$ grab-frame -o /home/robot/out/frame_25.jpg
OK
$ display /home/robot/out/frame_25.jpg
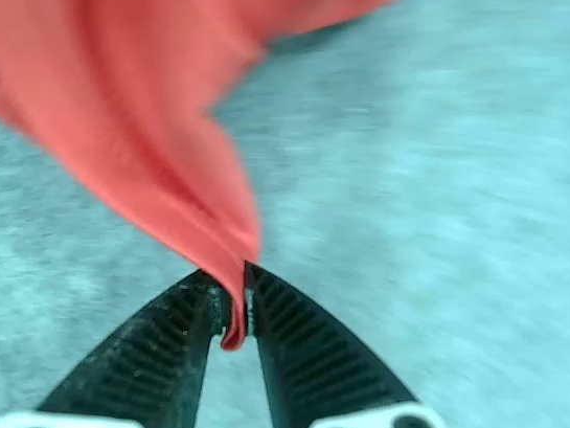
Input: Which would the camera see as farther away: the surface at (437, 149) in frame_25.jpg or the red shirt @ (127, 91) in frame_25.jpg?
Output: That would be the surface at (437, 149) in frame_25.jpg.
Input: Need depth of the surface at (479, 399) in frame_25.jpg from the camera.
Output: That's 244 millimeters.
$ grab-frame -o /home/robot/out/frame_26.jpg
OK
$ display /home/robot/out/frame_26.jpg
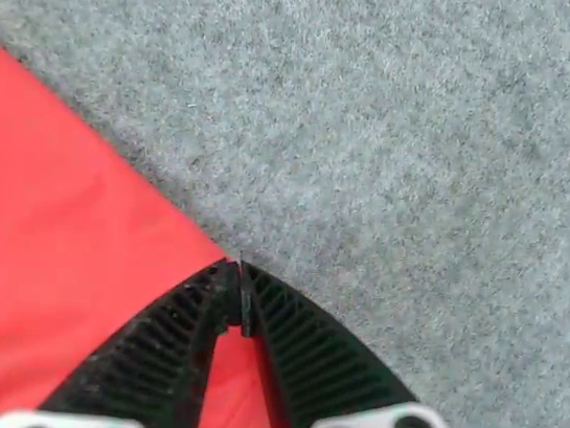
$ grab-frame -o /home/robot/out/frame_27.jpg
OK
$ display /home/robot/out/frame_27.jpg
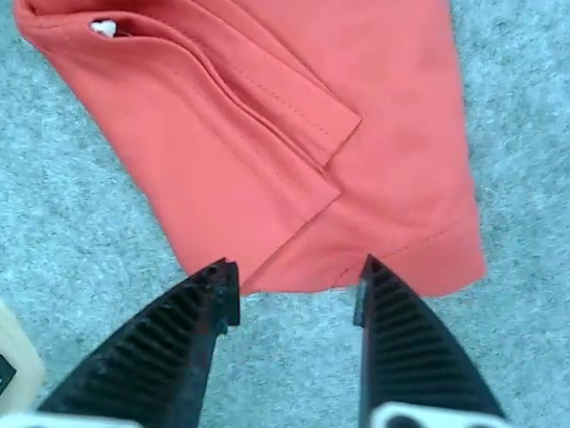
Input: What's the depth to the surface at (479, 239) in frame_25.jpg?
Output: 204 millimeters.
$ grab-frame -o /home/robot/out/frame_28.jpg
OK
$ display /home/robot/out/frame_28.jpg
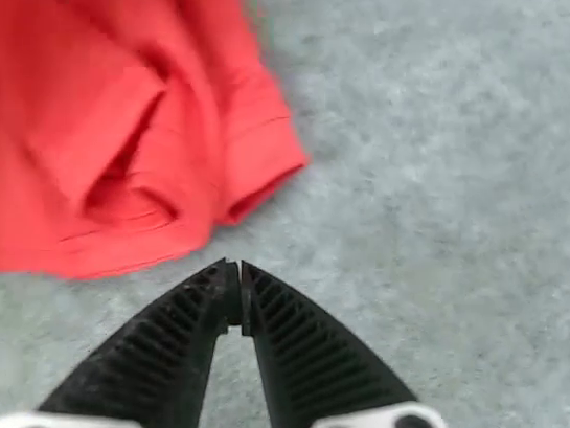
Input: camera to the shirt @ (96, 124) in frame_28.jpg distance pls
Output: 186 millimeters or so.
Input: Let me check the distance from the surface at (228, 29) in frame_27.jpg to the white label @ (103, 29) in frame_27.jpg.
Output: Somewhere around 43 millimeters.
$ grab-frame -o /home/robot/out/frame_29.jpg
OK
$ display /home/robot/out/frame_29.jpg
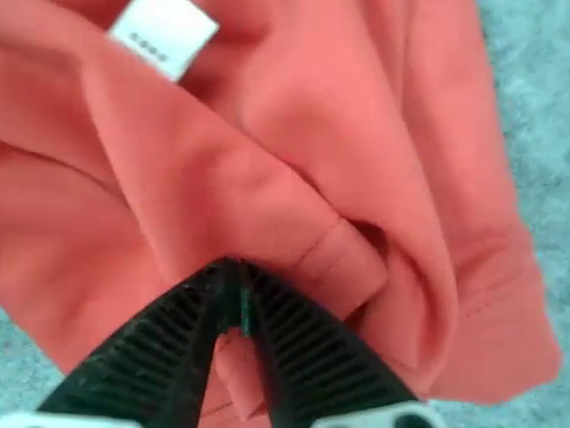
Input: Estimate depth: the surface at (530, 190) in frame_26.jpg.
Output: I'd say 217 millimeters.
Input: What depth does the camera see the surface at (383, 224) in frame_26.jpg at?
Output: 201 millimeters from the camera.
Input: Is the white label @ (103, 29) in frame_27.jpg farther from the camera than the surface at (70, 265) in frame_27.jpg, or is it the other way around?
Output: Looks like the surface at (70, 265) in frame_27.jpg.
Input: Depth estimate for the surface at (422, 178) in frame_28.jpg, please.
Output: The depth is 231 millimeters.
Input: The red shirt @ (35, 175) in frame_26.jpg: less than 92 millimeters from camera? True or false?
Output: false
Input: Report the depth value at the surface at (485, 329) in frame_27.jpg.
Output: I'd say 243 millimeters.
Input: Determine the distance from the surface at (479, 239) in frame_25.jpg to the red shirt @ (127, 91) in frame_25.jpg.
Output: Looks like 153 millimeters.
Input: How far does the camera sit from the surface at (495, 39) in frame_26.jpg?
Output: That's 203 millimeters.
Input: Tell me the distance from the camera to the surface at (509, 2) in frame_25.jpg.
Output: Approximately 168 millimeters.
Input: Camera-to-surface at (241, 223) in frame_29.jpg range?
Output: Roughly 128 millimeters from the viewpoint.
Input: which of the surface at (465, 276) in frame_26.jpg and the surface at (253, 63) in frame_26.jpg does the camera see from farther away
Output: That would be the surface at (465, 276) in frame_26.jpg.
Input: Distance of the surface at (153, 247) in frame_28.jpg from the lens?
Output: Maybe 207 millimeters.
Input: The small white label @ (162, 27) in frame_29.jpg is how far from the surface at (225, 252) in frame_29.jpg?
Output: Estimated: 60 millimeters.
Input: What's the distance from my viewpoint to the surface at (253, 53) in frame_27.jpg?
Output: Maybe 176 millimeters.
